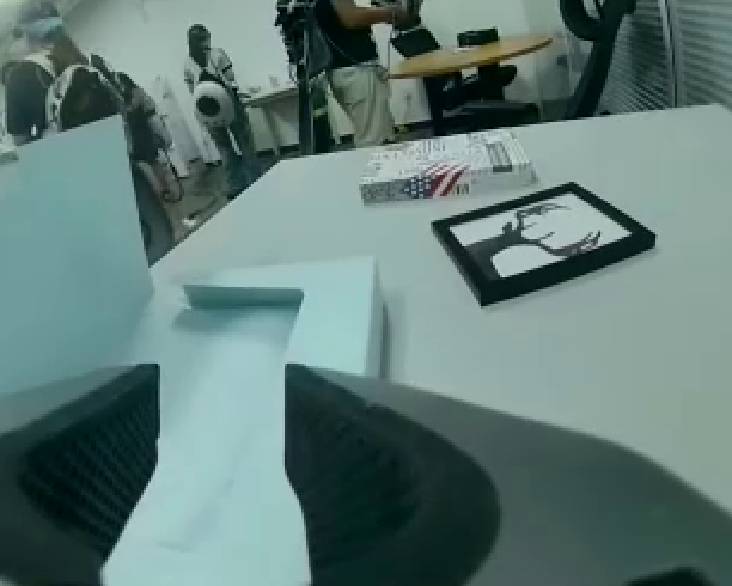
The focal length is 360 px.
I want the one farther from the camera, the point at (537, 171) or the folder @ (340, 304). The point at (537, 171).
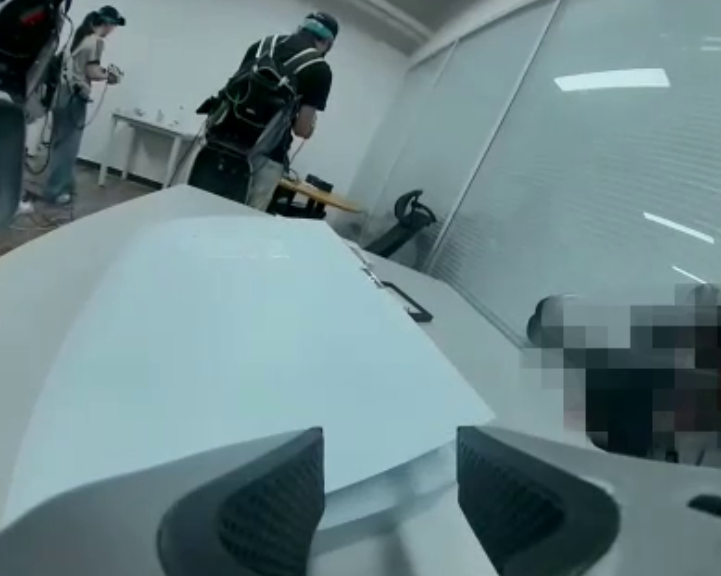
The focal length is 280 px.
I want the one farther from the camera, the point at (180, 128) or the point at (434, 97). The point at (180, 128).
